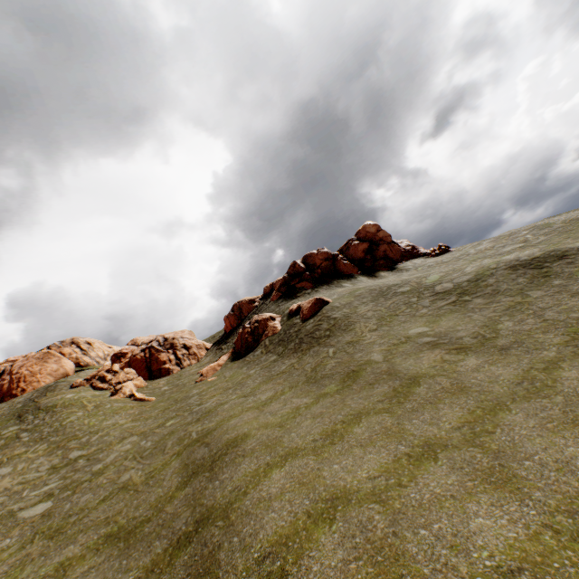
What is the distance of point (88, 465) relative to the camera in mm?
16078

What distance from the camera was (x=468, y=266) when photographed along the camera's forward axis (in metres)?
22.1

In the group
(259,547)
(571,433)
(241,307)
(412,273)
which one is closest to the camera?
(259,547)

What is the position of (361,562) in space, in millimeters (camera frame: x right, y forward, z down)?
(1262, 5078, 4785)

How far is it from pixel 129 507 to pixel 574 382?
15.8 metres

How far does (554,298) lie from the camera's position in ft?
45.8

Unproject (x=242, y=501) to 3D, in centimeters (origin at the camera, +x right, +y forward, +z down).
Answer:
(-128, 798, 585)

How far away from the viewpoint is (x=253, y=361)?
24.8 meters

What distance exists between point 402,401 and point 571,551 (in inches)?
246

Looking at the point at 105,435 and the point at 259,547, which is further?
the point at 105,435

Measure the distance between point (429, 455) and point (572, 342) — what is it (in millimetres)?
7935

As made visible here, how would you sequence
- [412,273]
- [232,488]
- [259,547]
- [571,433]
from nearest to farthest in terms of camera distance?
[259,547], [571,433], [232,488], [412,273]

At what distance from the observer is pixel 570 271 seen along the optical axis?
15.3 metres

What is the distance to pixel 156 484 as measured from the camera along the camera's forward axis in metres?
11.8

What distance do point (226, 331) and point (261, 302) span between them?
27.0 ft

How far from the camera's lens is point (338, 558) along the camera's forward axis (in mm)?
5277

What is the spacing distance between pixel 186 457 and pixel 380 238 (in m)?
37.1

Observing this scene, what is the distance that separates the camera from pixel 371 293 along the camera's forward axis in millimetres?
25000

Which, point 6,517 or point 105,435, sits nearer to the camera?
point 6,517

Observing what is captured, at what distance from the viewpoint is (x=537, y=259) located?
1769 cm

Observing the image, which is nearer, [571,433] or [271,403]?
[571,433]

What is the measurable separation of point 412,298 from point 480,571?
59.8ft

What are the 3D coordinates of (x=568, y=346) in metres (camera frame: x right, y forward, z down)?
(10.21, 10.59, 2.07)
